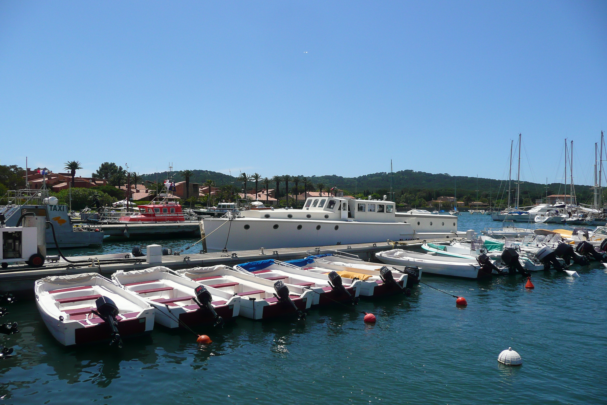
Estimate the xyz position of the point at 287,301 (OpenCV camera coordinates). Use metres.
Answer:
(-0.49, 2.97, 11.52)

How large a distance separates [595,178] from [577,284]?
2603 inches

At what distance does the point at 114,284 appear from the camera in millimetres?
11914

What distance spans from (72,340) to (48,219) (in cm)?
2173

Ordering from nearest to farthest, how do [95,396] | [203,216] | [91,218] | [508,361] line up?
1. [95,396]
2. [508,361]
3. [91,218]
4. [203,216]

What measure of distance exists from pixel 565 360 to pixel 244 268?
1098cm

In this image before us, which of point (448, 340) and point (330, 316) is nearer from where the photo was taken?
point (448, 340)

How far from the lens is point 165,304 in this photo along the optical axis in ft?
35.7

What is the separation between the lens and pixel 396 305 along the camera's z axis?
14.0 m

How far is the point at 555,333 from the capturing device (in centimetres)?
1134

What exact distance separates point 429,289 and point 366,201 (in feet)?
32.2

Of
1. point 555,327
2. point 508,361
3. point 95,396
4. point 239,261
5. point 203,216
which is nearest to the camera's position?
point 95,396

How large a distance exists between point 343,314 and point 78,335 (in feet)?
24.9

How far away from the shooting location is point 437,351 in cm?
977

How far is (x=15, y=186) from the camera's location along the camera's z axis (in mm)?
61312

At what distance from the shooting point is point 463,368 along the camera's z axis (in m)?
8.79

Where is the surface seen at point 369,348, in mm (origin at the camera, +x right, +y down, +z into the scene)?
(1711, 3798, 9914)

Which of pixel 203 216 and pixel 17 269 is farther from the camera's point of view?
pixel 203 216

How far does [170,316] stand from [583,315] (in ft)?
45.0

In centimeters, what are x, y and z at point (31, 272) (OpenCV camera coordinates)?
(-926, 240, 1299)

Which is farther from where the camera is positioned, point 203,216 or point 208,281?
point 203,216

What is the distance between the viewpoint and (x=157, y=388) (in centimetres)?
753

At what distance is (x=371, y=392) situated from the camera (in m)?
7.65
